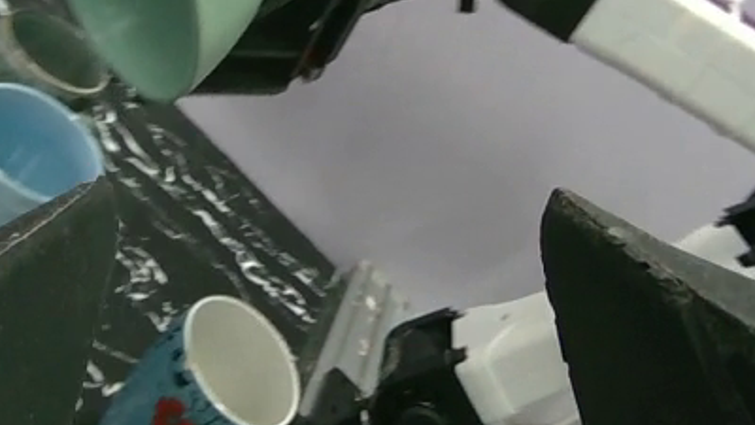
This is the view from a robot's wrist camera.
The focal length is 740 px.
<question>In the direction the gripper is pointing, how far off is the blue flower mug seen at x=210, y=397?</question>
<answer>4.6 cm</answer>
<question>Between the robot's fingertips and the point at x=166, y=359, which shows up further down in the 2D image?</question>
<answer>the point at x=166, y=359</answer>
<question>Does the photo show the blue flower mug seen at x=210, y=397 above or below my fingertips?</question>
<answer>below</answer>
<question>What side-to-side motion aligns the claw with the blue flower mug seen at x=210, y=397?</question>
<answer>left by 6.0 cm</answer>
